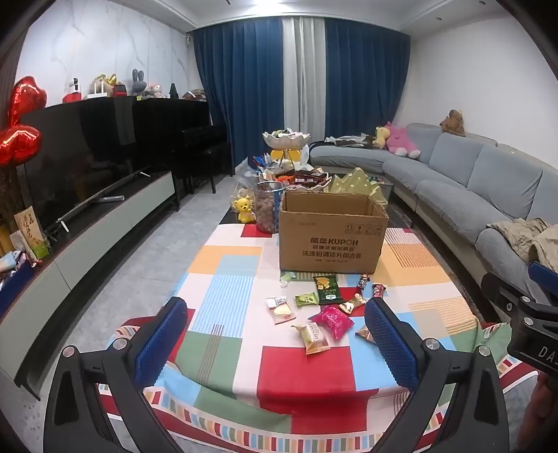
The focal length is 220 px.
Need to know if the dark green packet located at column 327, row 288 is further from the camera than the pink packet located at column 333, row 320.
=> yes
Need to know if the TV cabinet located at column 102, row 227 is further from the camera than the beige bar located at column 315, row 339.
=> yes
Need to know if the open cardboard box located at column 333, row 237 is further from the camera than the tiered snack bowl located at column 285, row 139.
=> no
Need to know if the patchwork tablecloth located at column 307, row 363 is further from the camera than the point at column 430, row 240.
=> no
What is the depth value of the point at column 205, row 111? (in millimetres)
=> 2569 mm
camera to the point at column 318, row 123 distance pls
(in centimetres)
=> 265.8 cm
